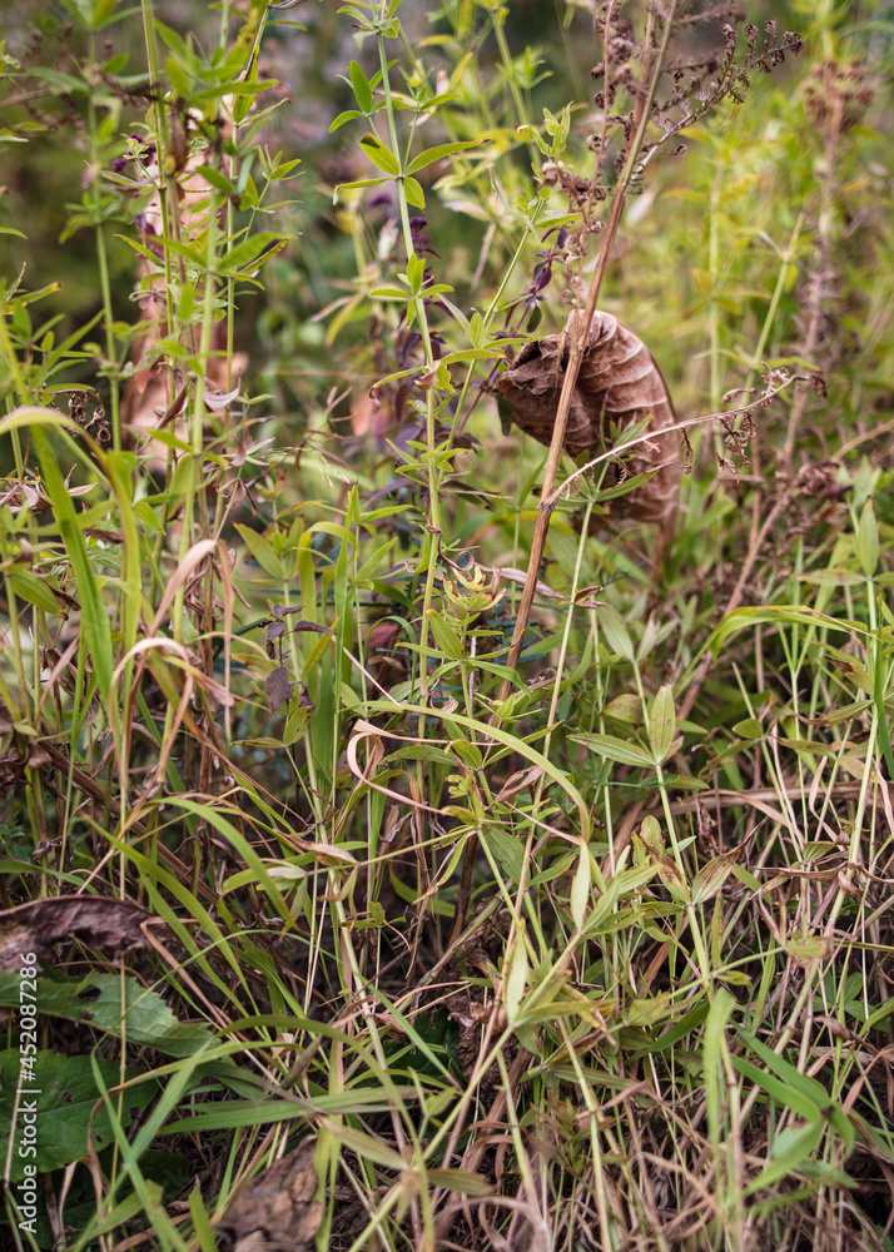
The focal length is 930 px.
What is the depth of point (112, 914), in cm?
36.4
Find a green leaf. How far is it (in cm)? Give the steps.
Pixel: (775, 619)
Edges: (718, 626), (857, 622)
Size in pixels = √((857 − 718)² + (626 − 622)²) = 139 px
Physical size ≈ 6.6 cm
Depth = focal length × physical size ÷ size in pixels = 930 × 6.6 ÷ 139 = 44.2 cm
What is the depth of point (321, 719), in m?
0.423
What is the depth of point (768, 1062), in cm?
36.8
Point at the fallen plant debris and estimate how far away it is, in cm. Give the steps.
Pixel: (604, 410)
Edges: (541, 339), (679, 495)
Size in pixels = √((679 − 541)² + (495 − 339)²) = 208 px
Physical size ≈ 10.6 cm
Depth = focal length × physical size ÷ size in pixels = 930 × 10.6 ÷ 208 = 47.4 cm
